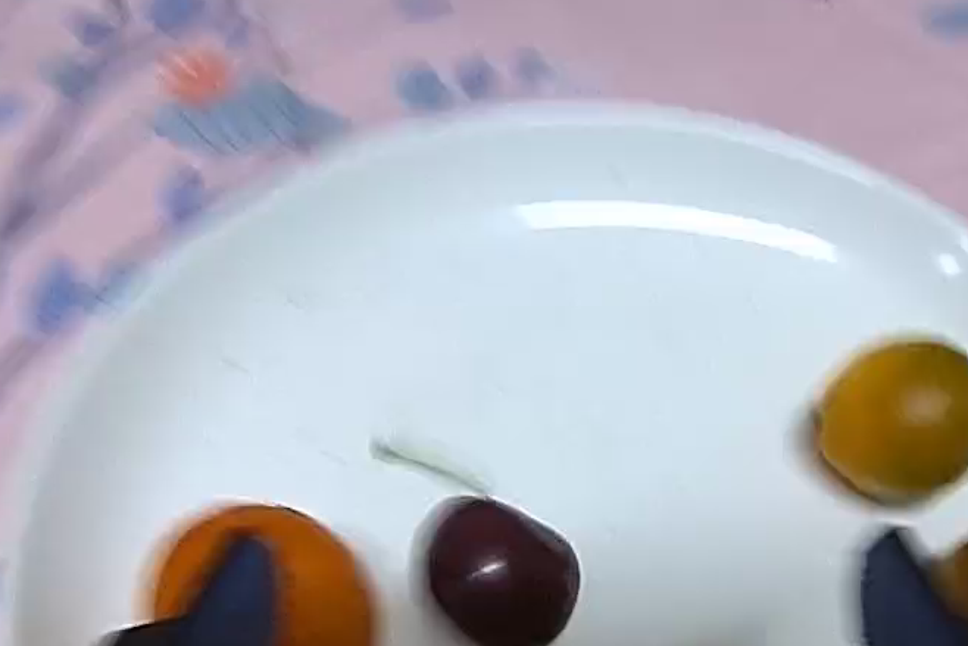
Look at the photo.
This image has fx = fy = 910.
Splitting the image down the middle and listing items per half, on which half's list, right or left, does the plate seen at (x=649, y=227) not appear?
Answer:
left
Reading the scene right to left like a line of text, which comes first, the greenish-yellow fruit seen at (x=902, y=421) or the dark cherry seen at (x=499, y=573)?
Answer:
the greenish-yellow fruit
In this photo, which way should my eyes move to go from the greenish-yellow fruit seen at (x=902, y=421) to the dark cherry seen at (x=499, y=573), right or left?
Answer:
left
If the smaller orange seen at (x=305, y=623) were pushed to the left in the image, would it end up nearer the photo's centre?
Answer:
no
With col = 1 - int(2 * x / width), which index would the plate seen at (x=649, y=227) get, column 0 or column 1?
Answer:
column 0
